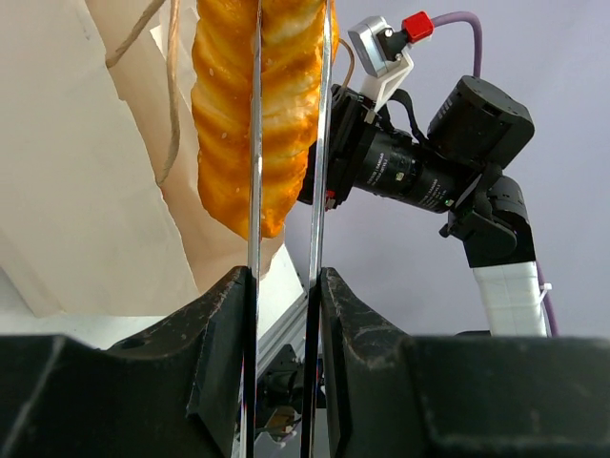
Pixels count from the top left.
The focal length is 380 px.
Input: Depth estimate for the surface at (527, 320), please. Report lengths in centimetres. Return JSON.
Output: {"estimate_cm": 38.5}
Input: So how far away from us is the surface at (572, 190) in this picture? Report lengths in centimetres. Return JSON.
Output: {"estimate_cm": 63.9}
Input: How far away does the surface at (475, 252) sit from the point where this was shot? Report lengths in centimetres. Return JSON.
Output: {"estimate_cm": 34.6}
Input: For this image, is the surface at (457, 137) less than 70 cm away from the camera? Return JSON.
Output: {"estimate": true}
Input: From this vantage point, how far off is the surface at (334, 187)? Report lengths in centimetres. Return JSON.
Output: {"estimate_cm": 32.2}
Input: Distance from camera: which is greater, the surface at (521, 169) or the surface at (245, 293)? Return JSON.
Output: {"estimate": "surface at (521, 169)"}
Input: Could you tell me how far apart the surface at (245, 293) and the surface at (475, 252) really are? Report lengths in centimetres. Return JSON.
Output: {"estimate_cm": 28.5}
